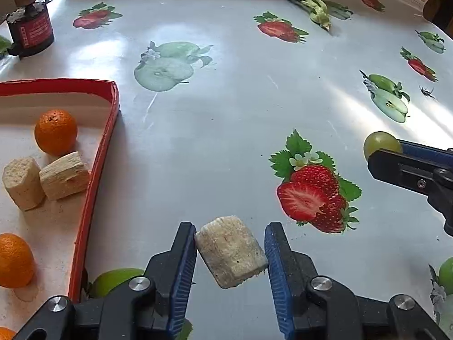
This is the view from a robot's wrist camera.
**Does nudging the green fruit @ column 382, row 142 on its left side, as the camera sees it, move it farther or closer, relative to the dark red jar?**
farther

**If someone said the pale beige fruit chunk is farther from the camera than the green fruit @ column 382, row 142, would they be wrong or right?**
wrong

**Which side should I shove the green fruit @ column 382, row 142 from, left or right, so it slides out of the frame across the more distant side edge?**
right

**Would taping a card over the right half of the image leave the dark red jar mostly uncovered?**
yes

